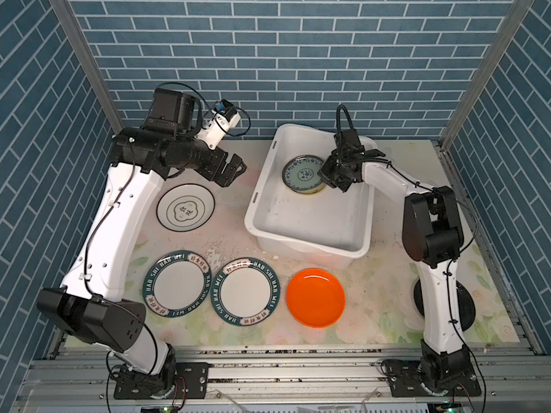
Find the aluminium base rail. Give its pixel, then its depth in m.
(250, 388), 0.742 m
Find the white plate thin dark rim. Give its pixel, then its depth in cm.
(187, 206), 104.8 cm
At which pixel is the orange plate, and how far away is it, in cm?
(315, 296), 87.0 cm
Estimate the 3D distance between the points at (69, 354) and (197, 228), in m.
0.424
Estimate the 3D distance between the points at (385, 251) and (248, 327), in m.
0.440
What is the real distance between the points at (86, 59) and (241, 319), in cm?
86.0
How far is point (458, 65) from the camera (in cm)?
103.6
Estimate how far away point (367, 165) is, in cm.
76.4
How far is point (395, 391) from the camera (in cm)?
73.3
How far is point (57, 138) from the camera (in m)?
0.873
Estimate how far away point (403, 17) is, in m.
0.917
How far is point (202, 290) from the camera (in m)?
0.873
